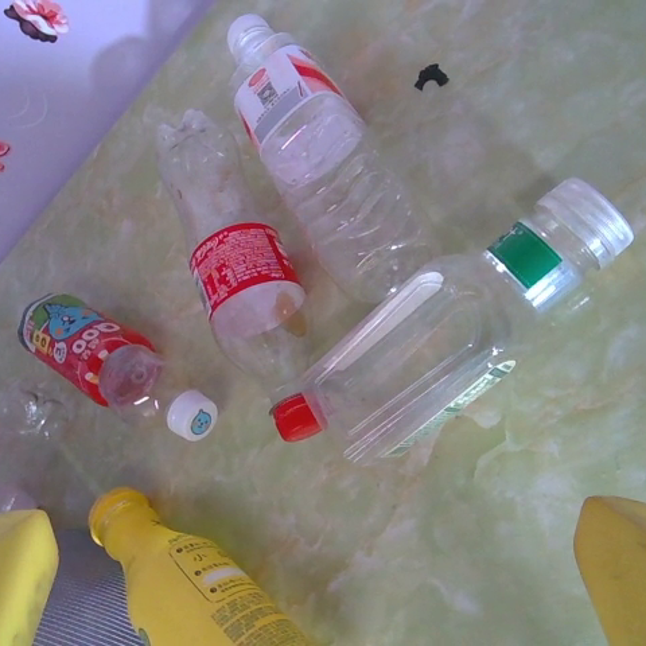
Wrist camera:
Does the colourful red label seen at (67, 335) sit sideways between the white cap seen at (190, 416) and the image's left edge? yes
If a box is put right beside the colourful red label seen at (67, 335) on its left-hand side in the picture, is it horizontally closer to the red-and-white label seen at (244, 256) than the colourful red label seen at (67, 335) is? no
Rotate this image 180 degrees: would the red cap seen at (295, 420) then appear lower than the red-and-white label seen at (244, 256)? no
